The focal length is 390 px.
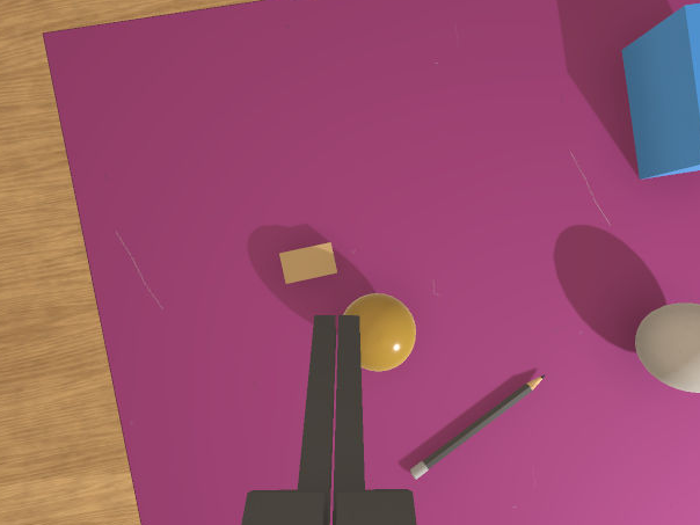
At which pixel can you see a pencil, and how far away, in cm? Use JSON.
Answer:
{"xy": [474, 428], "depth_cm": 31.3}

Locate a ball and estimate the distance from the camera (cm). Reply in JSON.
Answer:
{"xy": [383, 330], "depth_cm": 26.0}

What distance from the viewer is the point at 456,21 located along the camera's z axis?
1.030 feet

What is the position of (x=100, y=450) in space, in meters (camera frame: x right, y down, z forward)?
(-0.738, 0.554, 1.156)

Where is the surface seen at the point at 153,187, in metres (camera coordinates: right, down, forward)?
(-0.155, -0.060, 0.307)

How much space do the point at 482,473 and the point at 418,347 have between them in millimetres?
119

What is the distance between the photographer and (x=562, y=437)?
32.5cm

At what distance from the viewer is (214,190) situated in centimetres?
30.9

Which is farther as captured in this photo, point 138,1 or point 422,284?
point 138,1

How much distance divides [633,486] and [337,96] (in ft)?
1.35

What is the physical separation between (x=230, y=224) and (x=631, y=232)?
33.3cm

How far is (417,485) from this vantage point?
12.62 inches

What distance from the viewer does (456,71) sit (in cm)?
31.5

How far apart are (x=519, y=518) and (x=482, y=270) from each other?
21.1cm

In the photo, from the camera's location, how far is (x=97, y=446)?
1156 millimetres

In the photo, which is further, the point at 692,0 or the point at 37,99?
the point at 37,99

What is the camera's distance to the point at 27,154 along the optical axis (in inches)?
44.51

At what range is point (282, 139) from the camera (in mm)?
310

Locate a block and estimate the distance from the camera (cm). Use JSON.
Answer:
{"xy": [308, 263], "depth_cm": 30.1}
